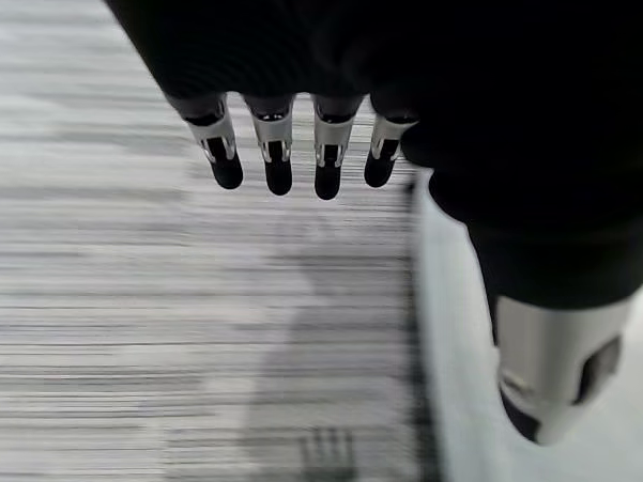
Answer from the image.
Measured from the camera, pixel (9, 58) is 31.3 inches away.
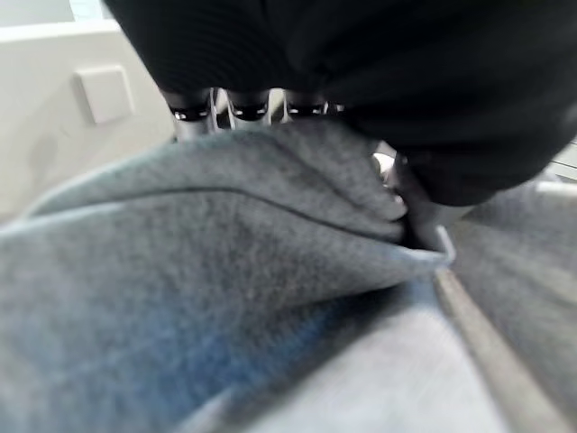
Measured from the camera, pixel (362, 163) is 3.0 inches away.
